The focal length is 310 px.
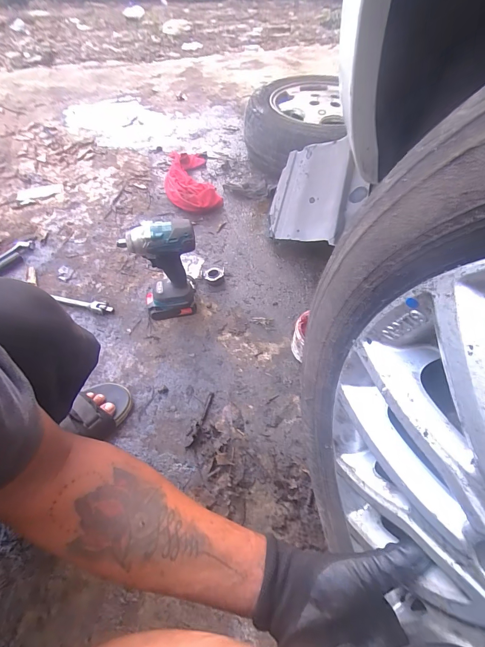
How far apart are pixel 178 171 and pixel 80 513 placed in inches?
42.25

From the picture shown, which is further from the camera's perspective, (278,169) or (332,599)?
(278,169)

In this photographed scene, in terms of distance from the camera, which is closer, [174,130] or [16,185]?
[16,185]

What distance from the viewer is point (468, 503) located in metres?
0.175

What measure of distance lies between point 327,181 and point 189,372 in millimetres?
572

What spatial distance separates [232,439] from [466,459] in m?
0.450

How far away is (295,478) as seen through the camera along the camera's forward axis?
0.549 meters

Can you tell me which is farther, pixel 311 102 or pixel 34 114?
pixel 34 114

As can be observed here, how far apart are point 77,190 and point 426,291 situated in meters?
1.172

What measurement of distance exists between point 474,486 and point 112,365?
65.2 centimetres

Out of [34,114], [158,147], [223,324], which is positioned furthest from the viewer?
[34,114]

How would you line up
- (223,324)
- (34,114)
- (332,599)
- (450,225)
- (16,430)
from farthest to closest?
(34,114)
(223,324)
(332,599)
(16,430)
(450,225)

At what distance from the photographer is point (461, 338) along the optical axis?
158 millimetres

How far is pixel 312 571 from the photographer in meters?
0.251

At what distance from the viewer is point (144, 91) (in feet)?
5.006

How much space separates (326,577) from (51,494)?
0.226 metres

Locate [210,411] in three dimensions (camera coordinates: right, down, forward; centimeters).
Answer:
(-6.4, 17.6, 61.7)

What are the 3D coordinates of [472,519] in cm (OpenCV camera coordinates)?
(13.0, 11.1, 17.6)

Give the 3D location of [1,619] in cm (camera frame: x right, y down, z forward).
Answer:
(-34.8, 42.7, 44.7)

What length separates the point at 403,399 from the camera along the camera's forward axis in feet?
0.688

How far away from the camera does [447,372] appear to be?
169 mm

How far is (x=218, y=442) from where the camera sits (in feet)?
1.887

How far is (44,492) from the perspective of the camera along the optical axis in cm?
24.1
